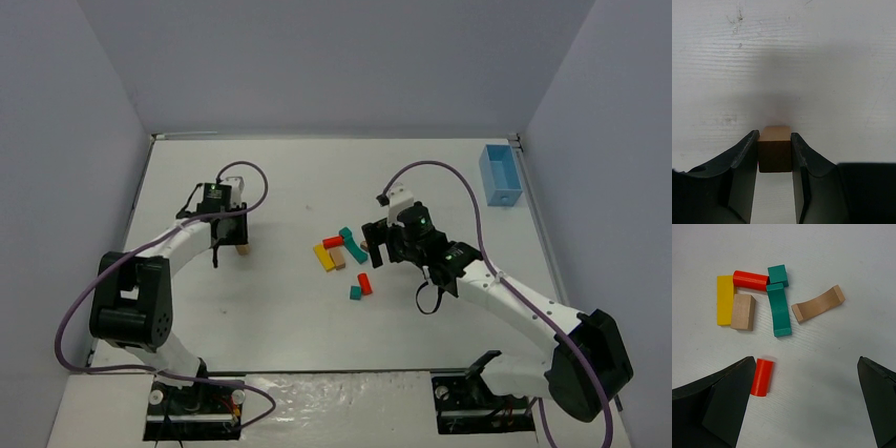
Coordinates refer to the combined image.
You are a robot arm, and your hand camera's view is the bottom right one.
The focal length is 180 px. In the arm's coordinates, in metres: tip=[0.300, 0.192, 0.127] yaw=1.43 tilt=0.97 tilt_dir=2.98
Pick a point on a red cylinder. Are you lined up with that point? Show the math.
Red cylinder: at (751, 280)
Spot straight below the gripper: (804, 358)
Offset right in the picture ≈ -0.075 m
Offset up in the picture ≈ 0.112 m
Picture right, in the arm's axes = (cos(yaw), sin(yaw)) = (cos(1.43), sin(1.43)) = (0.140, 0.990)
Picture up, in the arm's axes = (-sin(yaw), cos(yaw)) = (-0.990, 0.140)
Move = offset right × picture right + offset up × picture up = -0.075 × (0.140, 0.990) + 0.112 × (-0.990, 0.140) = (-0.121, -0.059) m
Goal = tip + move = (0.300, 0.192) + (-0.121, -0.059) = (0.179, 0.133) m
Length of the move = √((-0.121)² + (-0.059)²) = 0.135 m
Lined up (within 0.02 m)? 0.135 ≥ 0.02, so no
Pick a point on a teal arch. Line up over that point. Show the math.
Teal arch: at (778, 310)
Spot straight below the gripper: (804, 358)
Offset right in the picture ≈ -0.038 m
Offset up in the picture ≈ 0.071 m
Picture right, in the arm's axes = (cos(yaw), sin(yaw)) = (cos(1.43), sin(1.43)) = (0.140, 0.990)
Picture up, in the arm's axes = (-sin(yaw), cos(yaw)) = (-0.990, 0.140)
Move = offset right × picture right + offset up × picture up = -0.038 × (0.140, 0.990) + 0.071 × (-0.990, 0.140) = (-0.076, -0.028) m
Goal = tip + move = (0.300, 0.192) + (-0.076, -0.028) = (0.224, 0.164) m
Length of the move = √((-0.076)² + (-0.028)²) = 0.081 m
Lined up before moving (within 0.02 m)? 0.081 ≥ 0.02, so no
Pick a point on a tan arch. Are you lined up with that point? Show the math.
Tan arch: at (818, 304)
Spot straight below the gripper: (804, 358)
Offset right in the picture ≈ 0.022 m
Offset up in the picture ≈ 0.081 m
Picture right, in the arm's axes = (cos(yaw), sin(yaw)) = (cos(1.43), sin(1.43)) = (0.140, 0.990)
Picture up, in the arm's axes = (-sin(yaw), cos(yaw)) = (-0.990, 0.140)
Move = offset right × picture right + offset up × picture up = 0.022 × (0.140, 0.990) + 0.081 × (-0.990, 0.140) = (-0.077, 0.033) m
Goal = tip + move = (0.300, 0.192) + (-0.077, 0.033) = (0.223, 0.225) m
Length of the move = √((-0.077)² + 0.033²) = 0.084 m
Lined up (within 0.02 m)? 0.084 ≥ 0.02, so no
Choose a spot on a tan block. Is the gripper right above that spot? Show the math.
Tan block: at (743, 311)
Spot straight below the gripper: (804, 358)
Offset right in the picture ≈ -0.085 m
Offset up in the picture ≈ 0.066 m
Picture right, in the arm's axes = (cos(yaw), sin(yaw)) = (cos(1.43), sin(1.43)) = (0.140, 0.990)
Picture up, in the arm's axes = (-sin(yaw), cos(yaw)) = (-0.990, 0.140)
Move = offset right × picture right + offset up × picture up = -0.085 × (0.140, 0.990) + 0.066 × (-0.990, 0.140) = (-0.077, -0.075) m
Goal = tip + move = (0.300, 0.192) + (-0.077, -0.075) = (0.223, 0.117) m
Length of the move = √((-0.077)² + (-0.075)²) = 0.107 m
Lined up (within 0.02 m)? 0.107 ≥ 0.02, so no
